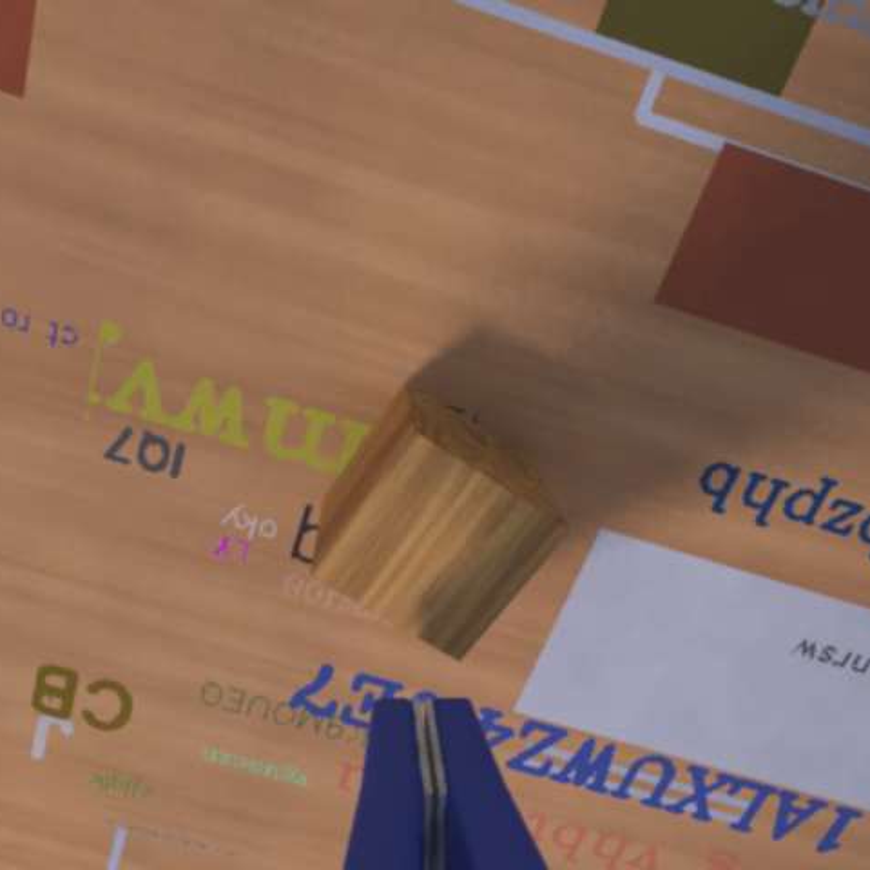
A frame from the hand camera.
**Question:** Give the depth of the cube relative to the camera. [cm] A rough figure will do.
**Answer:** 12 centimetres

**Question:** how much further does the gripper need to advance to be level with pixel (410, 196)
[cm] A rough figure will do.
**Answer:** 5 centimetres

**Question:** Alignment to the cube, two components please: lateral and vertical. [cm] A rough figure will do.
**Answer:** Right by 0 centimetres / up by 3 centimetres

